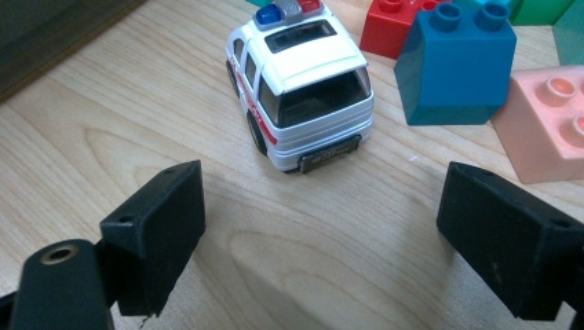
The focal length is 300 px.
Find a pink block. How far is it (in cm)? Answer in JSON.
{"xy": [551, 124], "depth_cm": 9.6}
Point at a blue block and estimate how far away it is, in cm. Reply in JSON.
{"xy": [456, 65], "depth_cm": 10.5}
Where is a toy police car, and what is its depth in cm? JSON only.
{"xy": [299, 83], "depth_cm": 8.1}
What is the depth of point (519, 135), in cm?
10.6
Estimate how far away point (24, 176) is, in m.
0.110
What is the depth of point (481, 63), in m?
0.104
